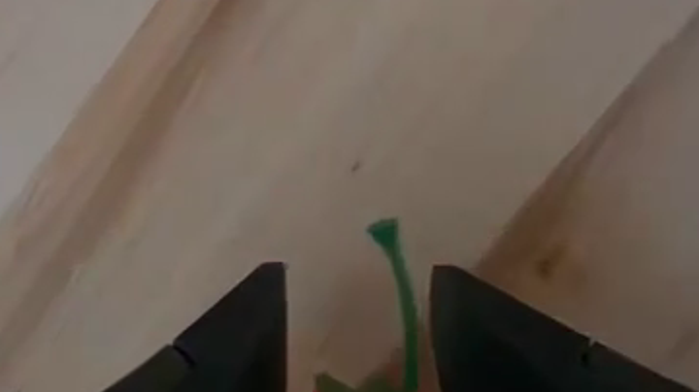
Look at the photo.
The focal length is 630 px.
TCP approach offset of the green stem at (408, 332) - 0.9 centimeters
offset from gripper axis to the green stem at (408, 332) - Right by 1.1 centimeters / down by 1.2 centimeters
